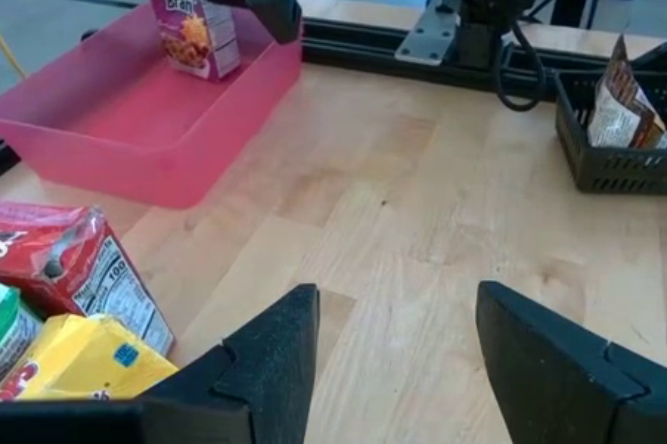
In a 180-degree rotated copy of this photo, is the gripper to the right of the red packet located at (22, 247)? No.
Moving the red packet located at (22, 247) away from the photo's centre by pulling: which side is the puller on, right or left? Left.
